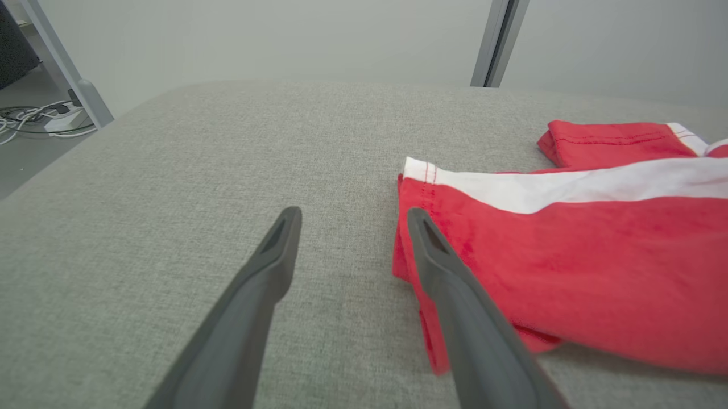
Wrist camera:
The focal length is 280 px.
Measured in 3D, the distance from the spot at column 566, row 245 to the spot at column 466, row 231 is 46 millimeters.
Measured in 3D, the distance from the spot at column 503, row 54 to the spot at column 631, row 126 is 423 millimeters.
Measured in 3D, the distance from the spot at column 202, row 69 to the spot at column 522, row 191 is 741 millimeters.
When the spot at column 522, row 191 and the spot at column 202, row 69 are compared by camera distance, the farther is the spot at column 202, row 69.
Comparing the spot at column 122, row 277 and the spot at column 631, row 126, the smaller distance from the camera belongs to the spot at column 122, row 277.
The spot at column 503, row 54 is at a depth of 562 millimeters.
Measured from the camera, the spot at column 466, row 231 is 132 millimeters away.
